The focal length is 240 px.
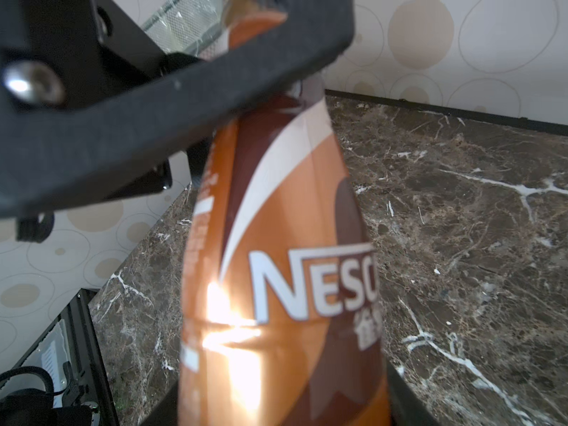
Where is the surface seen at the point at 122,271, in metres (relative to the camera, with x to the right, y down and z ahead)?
(-0.380, 0.129, 0.577)

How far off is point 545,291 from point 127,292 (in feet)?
2.266

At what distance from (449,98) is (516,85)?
0.300ft

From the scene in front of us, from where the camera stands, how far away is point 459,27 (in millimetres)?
336

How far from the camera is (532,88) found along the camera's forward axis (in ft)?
1.084

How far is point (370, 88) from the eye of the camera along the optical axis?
515 millimetres

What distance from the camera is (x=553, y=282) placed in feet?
0.813

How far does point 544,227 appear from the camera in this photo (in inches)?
10.71

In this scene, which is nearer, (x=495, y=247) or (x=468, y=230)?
(x=495, y=247)

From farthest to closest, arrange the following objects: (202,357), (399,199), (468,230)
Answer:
(399,199) > (468,230) > (202,357)

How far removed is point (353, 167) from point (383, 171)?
0.054 meters

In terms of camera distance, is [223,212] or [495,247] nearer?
[223,212]

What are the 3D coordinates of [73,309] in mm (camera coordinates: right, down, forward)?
(-503, 216, 587)

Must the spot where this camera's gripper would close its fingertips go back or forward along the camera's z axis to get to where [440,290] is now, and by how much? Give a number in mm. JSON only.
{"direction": "forward", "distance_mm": 193}

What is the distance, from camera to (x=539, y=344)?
0.761 ft

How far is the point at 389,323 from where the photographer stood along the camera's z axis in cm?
29.6

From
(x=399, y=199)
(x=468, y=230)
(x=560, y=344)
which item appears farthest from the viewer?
(x=399, y=199)

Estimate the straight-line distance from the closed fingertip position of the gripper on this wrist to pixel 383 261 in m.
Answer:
0.275

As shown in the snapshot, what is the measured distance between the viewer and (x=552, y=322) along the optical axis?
0.235 meters

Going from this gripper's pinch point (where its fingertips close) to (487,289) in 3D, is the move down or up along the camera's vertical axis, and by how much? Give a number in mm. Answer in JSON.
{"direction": "down", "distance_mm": 33}

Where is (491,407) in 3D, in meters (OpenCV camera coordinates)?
(0.202, 0.177, 0.228)

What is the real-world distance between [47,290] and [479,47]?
94.9cm

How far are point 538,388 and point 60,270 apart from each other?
0.835m

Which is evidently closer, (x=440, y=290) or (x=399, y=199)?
(x=440, y=290)

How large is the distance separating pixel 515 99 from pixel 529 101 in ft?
0.054

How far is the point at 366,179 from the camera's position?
1.331 ft

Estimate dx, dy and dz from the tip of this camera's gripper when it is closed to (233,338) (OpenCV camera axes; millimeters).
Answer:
(-12, -26, -47)
